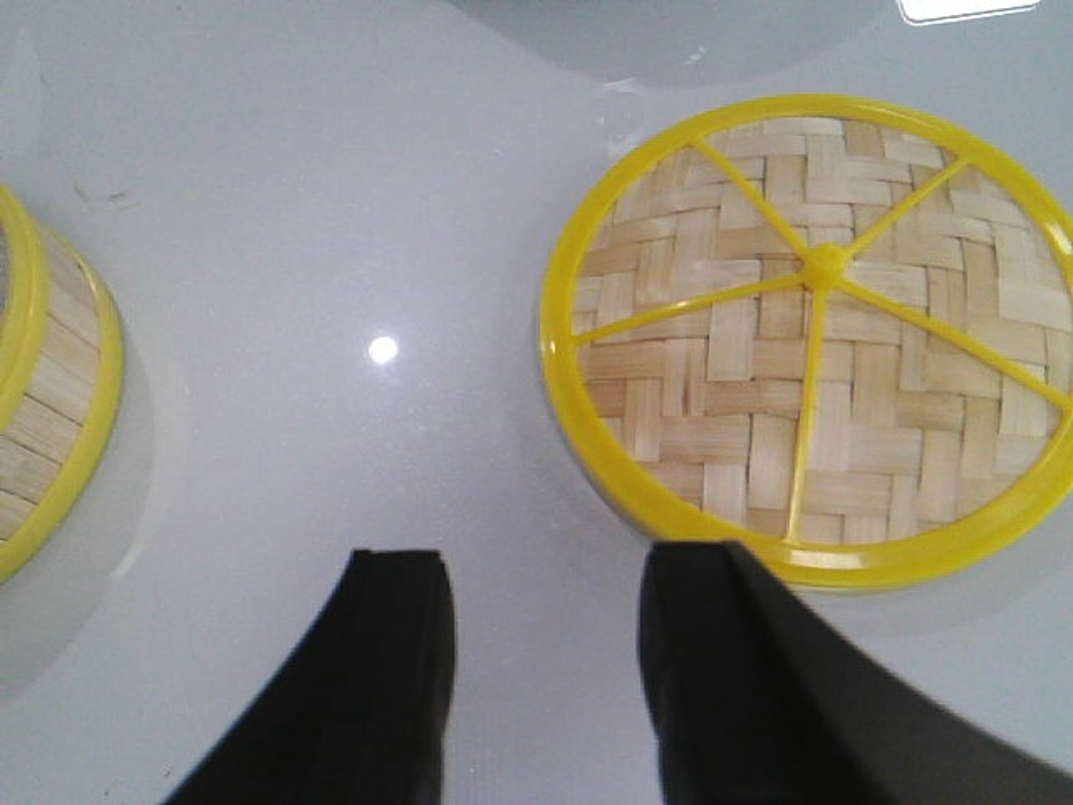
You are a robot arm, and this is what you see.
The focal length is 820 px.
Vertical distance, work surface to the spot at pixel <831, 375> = 4cm
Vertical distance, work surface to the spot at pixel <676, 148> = 2cm
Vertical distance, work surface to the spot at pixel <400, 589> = 23cm
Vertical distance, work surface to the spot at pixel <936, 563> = 2cm
